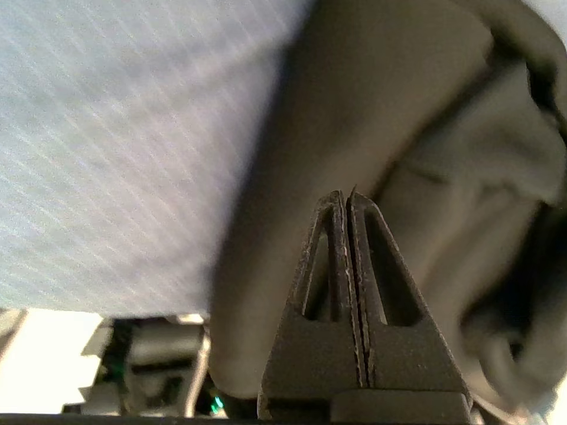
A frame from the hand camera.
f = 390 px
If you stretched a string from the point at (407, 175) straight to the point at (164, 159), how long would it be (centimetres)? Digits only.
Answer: 10.2
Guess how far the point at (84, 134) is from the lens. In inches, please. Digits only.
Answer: 5.5
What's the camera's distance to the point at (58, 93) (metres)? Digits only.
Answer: 0.131
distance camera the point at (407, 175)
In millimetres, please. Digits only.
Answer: 166
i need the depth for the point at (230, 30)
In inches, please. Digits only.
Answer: 5.6
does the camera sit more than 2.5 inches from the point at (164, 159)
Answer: yep
